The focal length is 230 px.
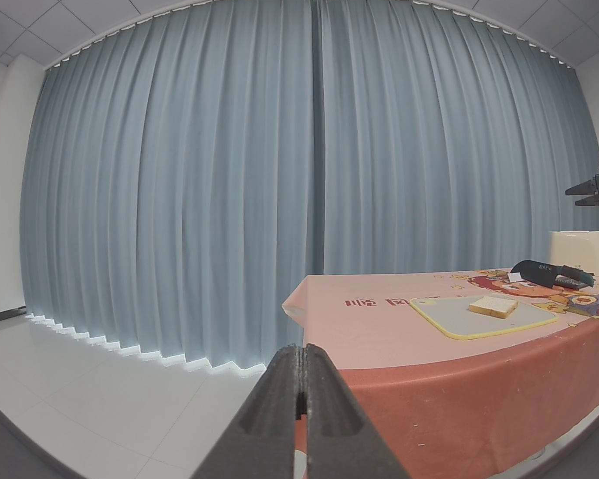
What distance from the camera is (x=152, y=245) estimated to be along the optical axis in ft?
4.253

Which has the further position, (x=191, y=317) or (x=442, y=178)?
(x=191, y=317)

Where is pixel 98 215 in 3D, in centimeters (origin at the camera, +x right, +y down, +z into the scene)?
(-146.2, -16.7, 130.2)

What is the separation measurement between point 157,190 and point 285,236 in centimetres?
87.9

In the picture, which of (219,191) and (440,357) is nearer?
(440,357)

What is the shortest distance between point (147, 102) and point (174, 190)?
0.716m

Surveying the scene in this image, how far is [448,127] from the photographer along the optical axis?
1210mm

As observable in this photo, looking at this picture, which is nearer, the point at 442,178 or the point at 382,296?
the point at 382,296

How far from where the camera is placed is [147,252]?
4.297ft

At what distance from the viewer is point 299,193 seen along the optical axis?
1.237 m

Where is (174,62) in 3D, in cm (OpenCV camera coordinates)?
(-88.9, -127.1, 123.4)

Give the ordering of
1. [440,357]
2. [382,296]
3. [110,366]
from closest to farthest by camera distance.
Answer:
[440,357] < [382,296] < [110,366]

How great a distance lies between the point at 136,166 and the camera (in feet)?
4.188

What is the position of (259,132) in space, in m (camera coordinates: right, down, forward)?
(-0.234, -0.635, 1.252)

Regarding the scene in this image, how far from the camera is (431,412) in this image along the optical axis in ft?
0.621

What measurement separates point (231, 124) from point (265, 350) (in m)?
1.400

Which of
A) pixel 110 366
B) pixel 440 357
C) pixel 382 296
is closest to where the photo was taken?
pixel 440 357

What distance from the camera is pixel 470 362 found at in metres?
0.205

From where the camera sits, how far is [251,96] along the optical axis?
1235mm

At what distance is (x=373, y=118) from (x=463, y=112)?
67.4cm

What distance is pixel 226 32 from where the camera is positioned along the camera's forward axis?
3.980ft

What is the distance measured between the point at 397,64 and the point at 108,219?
2.265 meters

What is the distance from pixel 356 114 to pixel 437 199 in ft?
2.303
